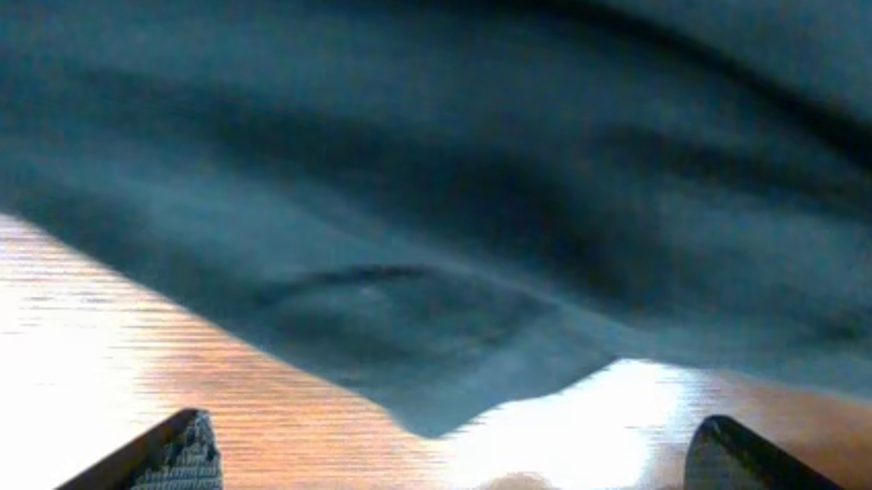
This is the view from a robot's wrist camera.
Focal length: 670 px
1. How far does the fabric at [505, 109] lie from the point of view of this shot? No need to be exact.
about 95 millimetres
2. Which way in the onboard image, up or down, gets the tool pointing at the fabric at [505, 109]?
up
3. left/right distance from the fingertips to the fabric at [505, 109]
No need to be exact.
right 8 millimetres
